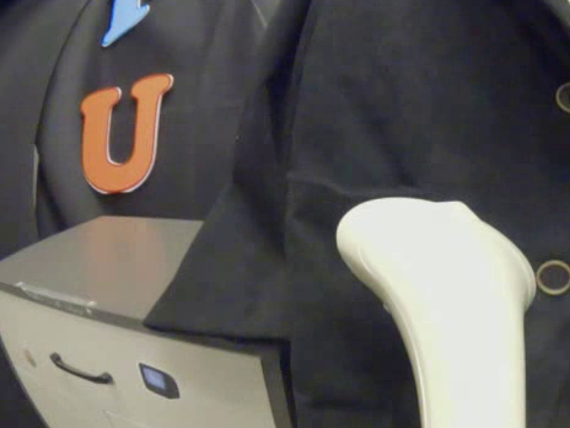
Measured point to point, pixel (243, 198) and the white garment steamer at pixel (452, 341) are 0.272 m apart.
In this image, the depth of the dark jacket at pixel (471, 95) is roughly 0.201 m.
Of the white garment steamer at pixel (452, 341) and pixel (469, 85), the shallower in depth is the white garment steamer at pixel (452, 341).
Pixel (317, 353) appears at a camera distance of 0.230 m.
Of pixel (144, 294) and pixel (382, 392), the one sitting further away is pixel (144, 294).
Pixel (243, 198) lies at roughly 0.353 m from the camera.
